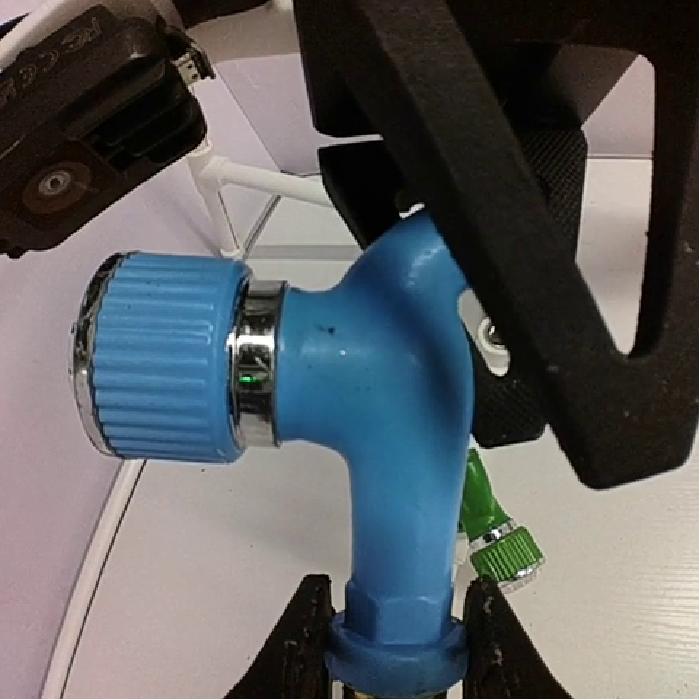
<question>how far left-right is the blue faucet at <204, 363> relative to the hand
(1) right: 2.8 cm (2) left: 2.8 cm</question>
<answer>2</answer>
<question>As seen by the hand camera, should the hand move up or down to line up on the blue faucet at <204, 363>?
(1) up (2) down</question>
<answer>1</answer>
